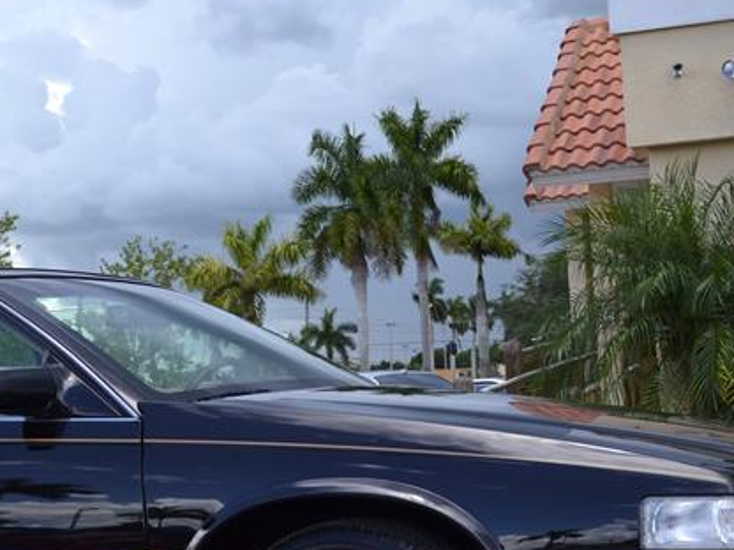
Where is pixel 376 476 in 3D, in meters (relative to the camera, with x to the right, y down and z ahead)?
(0.02, 0.51, 4.27)

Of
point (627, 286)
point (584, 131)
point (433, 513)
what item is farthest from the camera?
point (584, 131)

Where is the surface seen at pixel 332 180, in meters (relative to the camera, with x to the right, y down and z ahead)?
(-1.14, -3.08, 54.67)

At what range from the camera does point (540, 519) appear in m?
4.16

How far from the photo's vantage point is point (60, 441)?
4.60 meters

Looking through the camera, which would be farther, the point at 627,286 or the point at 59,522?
the point at 627,286

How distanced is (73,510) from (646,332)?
8.24 metres

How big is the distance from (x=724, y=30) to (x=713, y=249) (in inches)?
106

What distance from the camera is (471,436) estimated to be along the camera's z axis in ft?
14.1

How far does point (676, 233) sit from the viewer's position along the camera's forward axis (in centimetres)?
1237

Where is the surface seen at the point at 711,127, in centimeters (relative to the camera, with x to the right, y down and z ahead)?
(283, -122, 1426)

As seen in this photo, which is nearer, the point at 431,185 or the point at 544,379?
the point at 544,379

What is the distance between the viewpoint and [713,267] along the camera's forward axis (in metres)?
12.2

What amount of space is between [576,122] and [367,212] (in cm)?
3802

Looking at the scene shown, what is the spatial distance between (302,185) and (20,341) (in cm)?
5014

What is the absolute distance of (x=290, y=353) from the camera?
5.60 meters

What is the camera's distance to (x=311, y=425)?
14.5 ft

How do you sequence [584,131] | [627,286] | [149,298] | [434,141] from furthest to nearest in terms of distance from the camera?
1. [434,141]
2. [584,131]
3. [627,286]
4. [149,298]

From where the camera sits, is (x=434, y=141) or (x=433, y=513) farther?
(x=434, y=141)

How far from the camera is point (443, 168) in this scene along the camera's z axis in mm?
54797

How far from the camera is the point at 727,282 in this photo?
12.1m

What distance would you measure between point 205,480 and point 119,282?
1.33m

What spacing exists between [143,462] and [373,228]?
1966 inches
